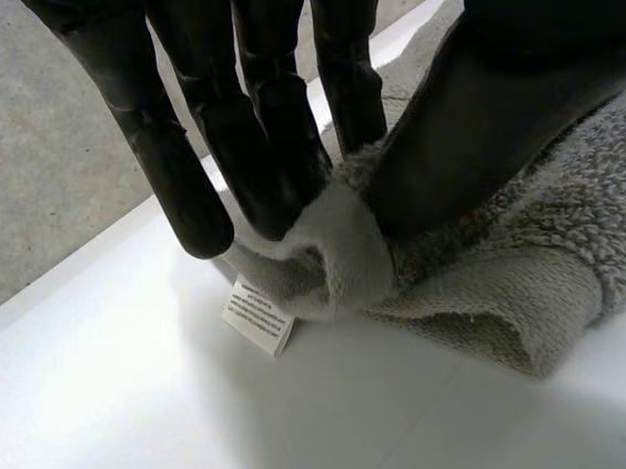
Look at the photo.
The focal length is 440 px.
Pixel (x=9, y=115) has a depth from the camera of 496 millimetres.
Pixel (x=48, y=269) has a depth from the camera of 531 millimetres.
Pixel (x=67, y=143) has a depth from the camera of 528 millimetres.
